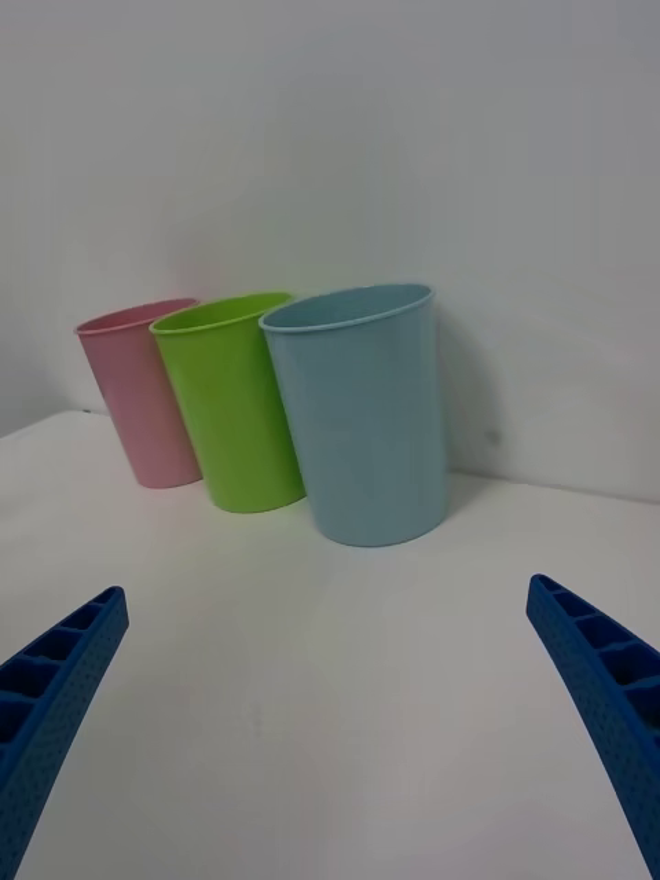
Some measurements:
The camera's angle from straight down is 66 deg.
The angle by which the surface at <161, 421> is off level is 88 deg.
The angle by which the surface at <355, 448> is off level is 89 deg.
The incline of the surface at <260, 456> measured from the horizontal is 90 deg.
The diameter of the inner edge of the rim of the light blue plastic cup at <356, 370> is 0.154m.
